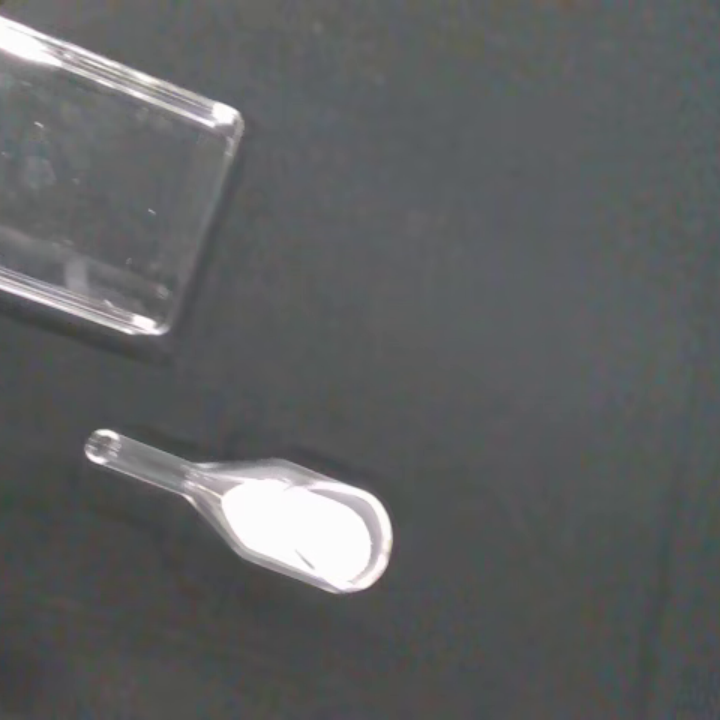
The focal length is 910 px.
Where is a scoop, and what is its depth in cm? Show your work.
Location: (261, 516)
Endpoints: (88, 442), (389, 557)
Size in pixels = √((389 - 88)² + (557 - 442)²) = 322 px
True size ≈ 10.9 cm
Depth = focal length × true size / size in pixels = 910 × 10.9 / 322 = 30.8 cm
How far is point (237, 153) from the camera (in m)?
0.352
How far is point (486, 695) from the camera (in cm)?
32.0
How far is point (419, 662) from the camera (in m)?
0.317
